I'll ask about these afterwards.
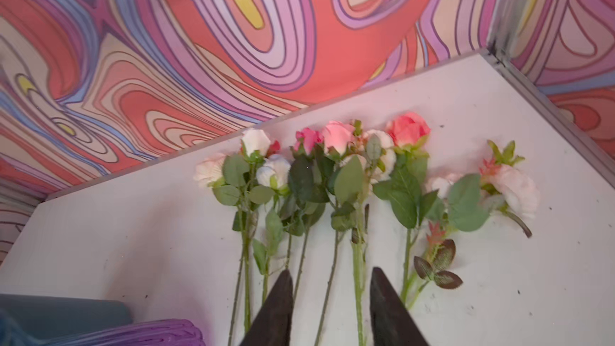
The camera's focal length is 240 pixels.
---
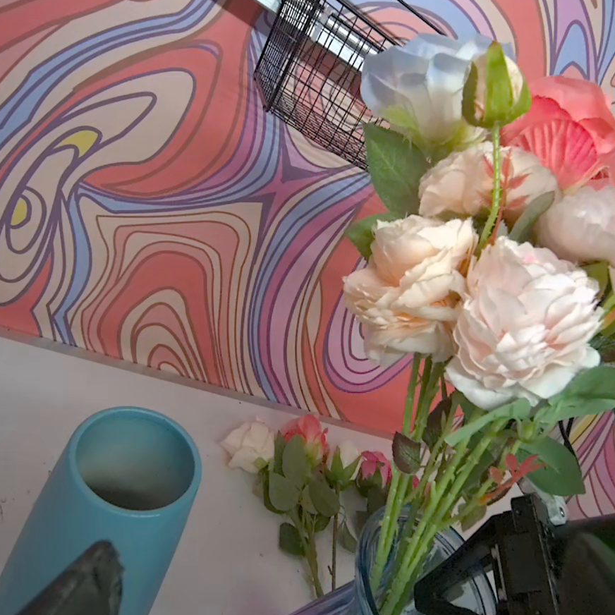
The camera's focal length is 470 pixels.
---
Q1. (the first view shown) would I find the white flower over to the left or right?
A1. right

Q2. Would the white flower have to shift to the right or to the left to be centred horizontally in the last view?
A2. left

